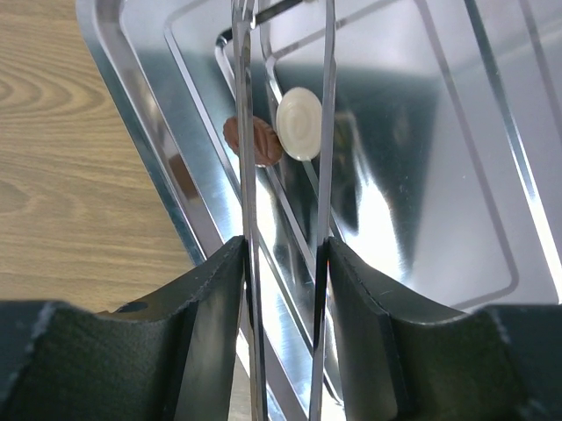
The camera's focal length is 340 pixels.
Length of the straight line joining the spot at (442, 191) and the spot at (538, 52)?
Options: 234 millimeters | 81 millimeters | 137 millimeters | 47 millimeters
81 millimeters
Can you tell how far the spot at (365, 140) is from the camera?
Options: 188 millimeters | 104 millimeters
188 millimeters
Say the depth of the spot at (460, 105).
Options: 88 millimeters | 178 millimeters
178 millimeters
